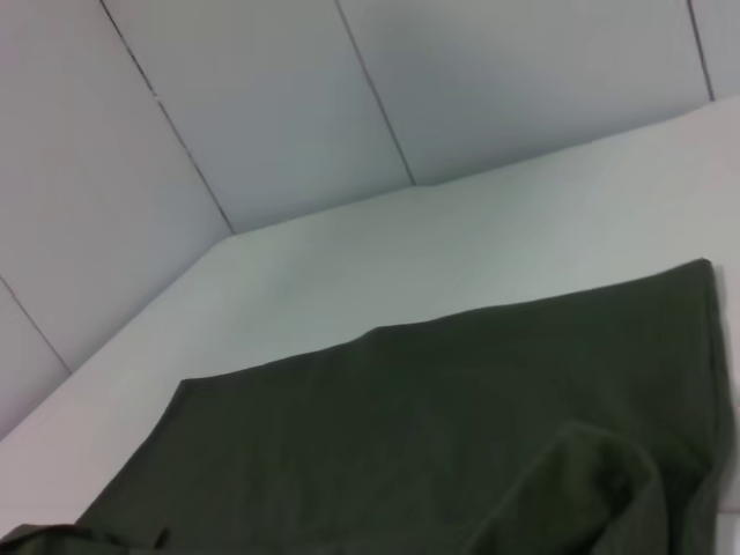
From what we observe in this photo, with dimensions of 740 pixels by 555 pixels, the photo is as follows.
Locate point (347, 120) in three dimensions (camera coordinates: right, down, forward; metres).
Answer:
(-0.041, -0.223, 0.983)

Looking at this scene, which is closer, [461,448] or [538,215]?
[461,448]

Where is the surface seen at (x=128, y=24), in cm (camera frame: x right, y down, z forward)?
(-36.4, -37.5, 104.0)

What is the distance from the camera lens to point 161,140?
1110 millimetres

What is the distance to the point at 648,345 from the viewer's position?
0.476 metres

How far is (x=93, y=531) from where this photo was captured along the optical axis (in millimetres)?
573

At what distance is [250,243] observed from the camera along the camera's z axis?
3.696 ft

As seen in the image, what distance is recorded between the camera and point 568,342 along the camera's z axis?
51.6cm

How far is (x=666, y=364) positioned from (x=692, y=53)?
474 millimetres

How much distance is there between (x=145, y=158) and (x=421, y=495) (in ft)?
2.668

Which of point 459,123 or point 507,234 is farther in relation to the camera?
point 459,123

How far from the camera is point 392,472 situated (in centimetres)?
47.7

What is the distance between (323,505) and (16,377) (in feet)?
1.971

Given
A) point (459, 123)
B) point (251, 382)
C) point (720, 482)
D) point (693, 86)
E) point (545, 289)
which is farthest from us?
point (459, 123)

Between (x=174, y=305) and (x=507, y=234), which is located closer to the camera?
(x=507, y=234)

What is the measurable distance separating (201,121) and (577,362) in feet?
2.578

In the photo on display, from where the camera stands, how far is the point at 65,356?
96.1 cm

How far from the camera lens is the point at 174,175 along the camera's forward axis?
1127 mm

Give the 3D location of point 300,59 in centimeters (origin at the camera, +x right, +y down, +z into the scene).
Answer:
(-10.4, -29.9, 95.5)

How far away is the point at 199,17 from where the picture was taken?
98.2 cm

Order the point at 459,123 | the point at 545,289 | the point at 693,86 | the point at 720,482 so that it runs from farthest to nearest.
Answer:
the point at 459,123 → the point at 693,86 → the point at 545,289 → the point at 720,482

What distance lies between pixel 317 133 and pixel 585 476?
757mm

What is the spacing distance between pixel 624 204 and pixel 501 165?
0.275 m
